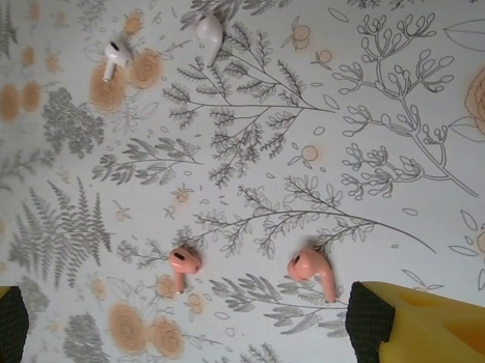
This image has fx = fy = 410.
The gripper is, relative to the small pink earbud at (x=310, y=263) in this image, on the left.
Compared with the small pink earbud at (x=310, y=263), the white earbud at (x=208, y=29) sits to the left in the photo.
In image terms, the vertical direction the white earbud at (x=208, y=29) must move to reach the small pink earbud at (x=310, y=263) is down.
